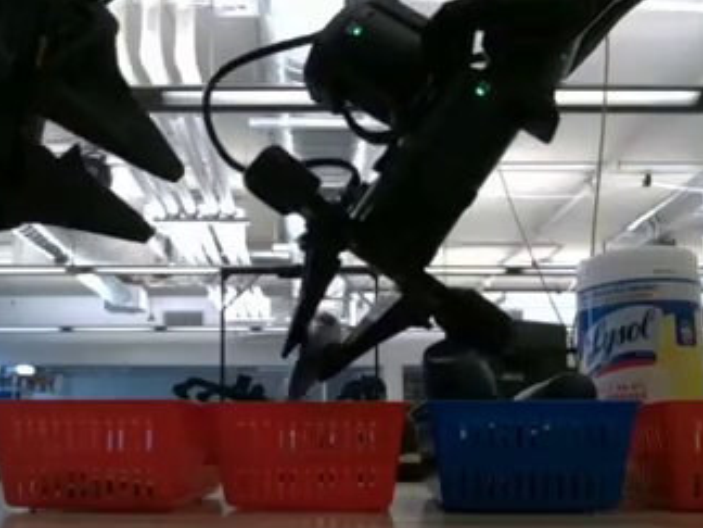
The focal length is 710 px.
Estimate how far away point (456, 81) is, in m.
0.418
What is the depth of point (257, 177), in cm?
40.5
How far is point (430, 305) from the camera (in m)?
0.446
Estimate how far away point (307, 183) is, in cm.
40.9
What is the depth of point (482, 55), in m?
0.476
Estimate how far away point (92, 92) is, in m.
0.335
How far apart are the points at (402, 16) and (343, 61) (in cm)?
5.1
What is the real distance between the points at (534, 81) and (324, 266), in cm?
17.8
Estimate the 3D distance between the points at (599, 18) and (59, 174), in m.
0.326
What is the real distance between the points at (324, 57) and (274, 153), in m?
0.081
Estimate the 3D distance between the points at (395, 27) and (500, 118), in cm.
8.6
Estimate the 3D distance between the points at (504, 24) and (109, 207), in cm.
24.8
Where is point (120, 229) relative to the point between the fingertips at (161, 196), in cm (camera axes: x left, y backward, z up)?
2.7, -1.8, -1.4
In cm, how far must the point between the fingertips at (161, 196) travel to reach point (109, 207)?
3.8
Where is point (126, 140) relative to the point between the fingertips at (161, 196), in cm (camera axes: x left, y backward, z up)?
0.9, 3.8, 1.8
